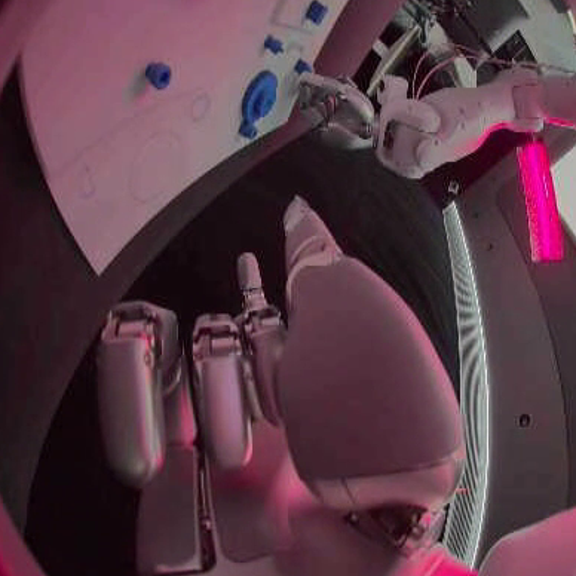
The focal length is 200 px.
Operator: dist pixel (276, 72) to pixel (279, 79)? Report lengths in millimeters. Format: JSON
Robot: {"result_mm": 21}
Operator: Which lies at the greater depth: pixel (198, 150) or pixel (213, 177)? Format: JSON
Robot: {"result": "pixel (213, 177)"}
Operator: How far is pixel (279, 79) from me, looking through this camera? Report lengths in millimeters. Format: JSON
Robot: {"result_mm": 236}
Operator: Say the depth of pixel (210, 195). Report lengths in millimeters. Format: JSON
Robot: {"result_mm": 321}
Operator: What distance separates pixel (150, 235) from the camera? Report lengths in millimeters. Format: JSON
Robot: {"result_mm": 223}
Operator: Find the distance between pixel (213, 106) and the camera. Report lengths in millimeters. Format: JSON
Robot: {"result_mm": 172}
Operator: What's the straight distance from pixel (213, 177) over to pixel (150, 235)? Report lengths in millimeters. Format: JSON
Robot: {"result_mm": 125}
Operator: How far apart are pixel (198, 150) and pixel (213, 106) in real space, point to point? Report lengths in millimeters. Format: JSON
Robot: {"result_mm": 46}
